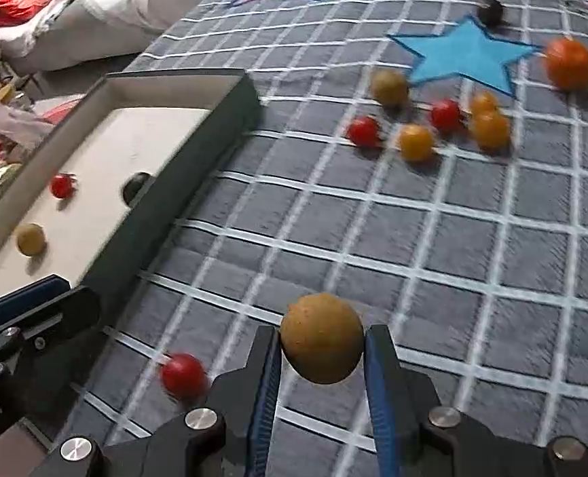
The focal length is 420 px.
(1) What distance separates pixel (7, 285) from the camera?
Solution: I'd estimate 294 millimeters.
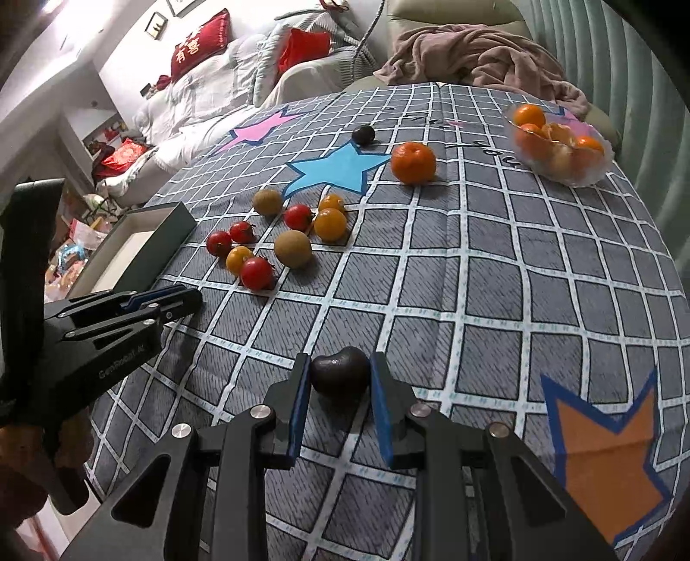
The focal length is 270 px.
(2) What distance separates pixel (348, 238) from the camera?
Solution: I'd estimate 184 millimeters.
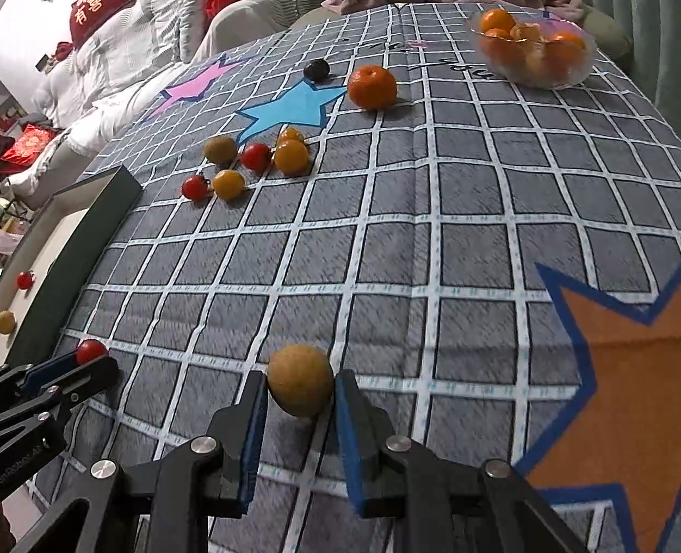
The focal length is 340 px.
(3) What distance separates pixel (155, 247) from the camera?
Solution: I'd estimate 219 millimeters.
